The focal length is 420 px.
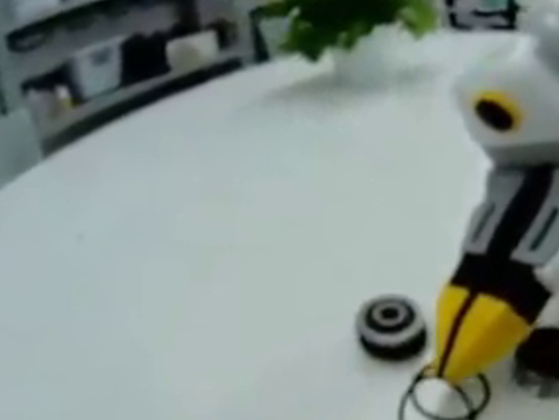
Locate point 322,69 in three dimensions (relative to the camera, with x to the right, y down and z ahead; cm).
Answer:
(9.9, -37.9, 108.9)

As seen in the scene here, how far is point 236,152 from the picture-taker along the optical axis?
0.611 m

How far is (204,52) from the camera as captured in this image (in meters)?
2.480

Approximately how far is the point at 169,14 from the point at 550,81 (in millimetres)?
2831

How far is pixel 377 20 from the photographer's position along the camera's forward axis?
75.2 cm

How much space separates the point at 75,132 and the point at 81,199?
2.005 metres

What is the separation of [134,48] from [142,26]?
357 millimetres

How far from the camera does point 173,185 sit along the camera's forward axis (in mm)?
556

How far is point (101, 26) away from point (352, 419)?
270.8 cm

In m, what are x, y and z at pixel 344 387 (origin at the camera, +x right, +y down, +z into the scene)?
(0.033, 0.102, 0.223)

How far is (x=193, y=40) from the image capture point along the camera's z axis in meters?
2.398

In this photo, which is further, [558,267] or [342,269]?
[342,269]

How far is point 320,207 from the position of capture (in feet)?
1.354

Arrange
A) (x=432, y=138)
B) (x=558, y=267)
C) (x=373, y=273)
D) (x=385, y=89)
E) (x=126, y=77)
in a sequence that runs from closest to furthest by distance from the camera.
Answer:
(x=558, y=267)
(x=373, y=273)
(x=432, y=138)
(x=385, y=89)
(x=126, y=77)

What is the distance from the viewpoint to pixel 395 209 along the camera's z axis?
381 millimetres

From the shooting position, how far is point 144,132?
87.4 centimetres

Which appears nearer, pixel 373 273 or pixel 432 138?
pixel 373 273
